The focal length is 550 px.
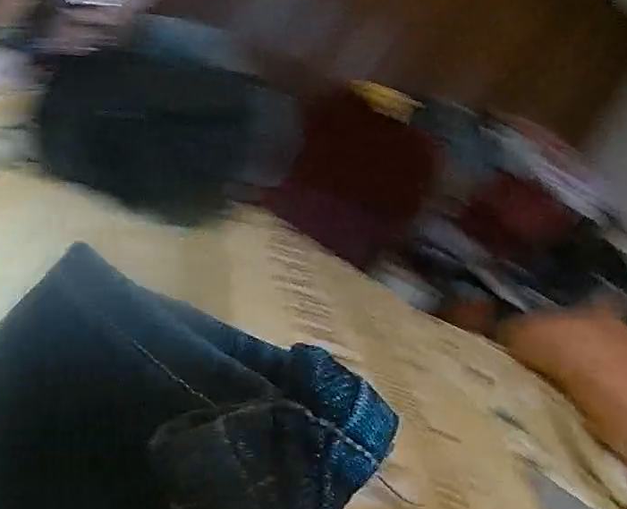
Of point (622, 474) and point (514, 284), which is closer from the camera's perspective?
point (622, 474)

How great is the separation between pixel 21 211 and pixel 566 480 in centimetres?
107.5

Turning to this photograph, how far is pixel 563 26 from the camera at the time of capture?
7.796 feet

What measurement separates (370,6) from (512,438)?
191.2 cm

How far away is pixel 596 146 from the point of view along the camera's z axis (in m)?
2.578

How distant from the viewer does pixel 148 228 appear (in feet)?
2.541

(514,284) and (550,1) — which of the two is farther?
(550,1)

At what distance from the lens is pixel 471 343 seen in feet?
5.055

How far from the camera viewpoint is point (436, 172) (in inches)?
71.83

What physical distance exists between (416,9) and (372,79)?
39.8 cm

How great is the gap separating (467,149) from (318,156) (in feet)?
1.831

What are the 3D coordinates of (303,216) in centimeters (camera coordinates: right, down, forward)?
(-3.0, -12.3, 175.4)

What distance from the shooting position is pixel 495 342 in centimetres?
172.8

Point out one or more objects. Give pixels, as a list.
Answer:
- pants (287, 462)

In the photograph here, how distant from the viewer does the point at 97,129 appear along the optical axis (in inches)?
29.20

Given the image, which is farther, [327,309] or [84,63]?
[327,309]

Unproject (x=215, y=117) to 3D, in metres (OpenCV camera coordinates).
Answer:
(-0.148, -0.221, 0.847)

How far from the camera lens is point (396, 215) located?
1827 mm
